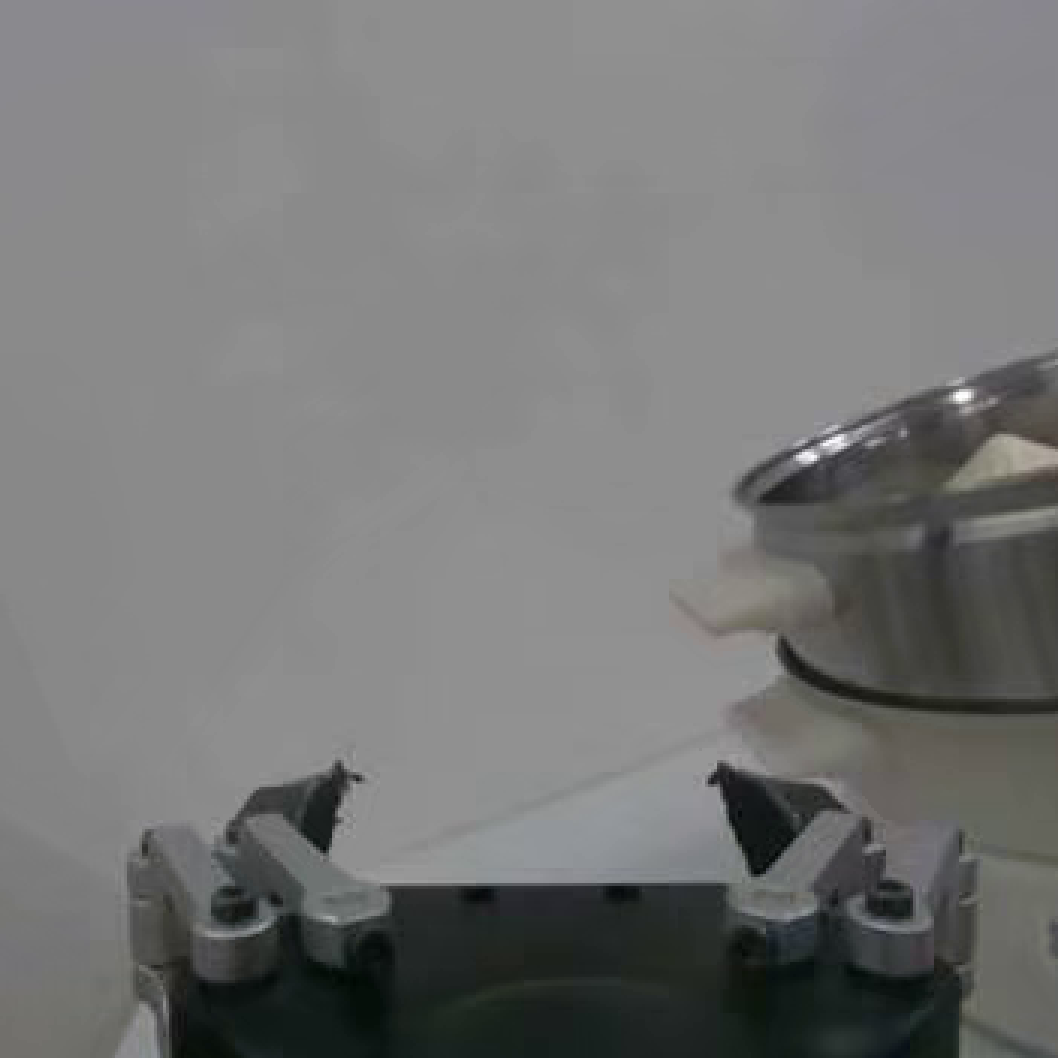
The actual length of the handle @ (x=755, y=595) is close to 5.4 centimeters.
